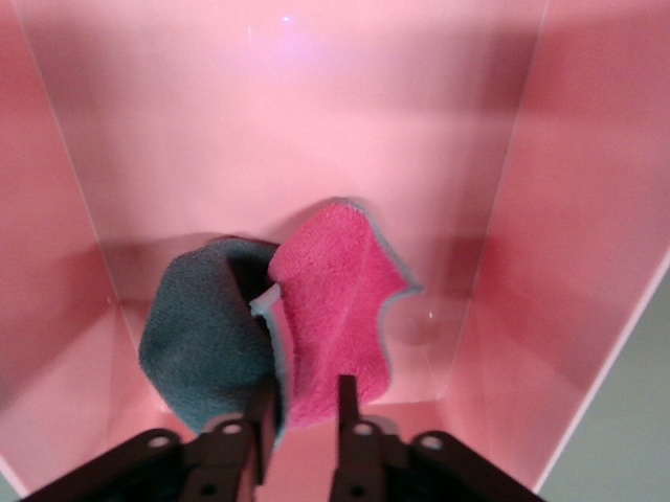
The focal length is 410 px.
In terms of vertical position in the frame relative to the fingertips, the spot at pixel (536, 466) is further down.
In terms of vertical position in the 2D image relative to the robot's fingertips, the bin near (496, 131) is further up.
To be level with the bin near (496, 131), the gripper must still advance 5.0 cm.
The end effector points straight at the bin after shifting 9.1 cm right and 11.5 cm up.
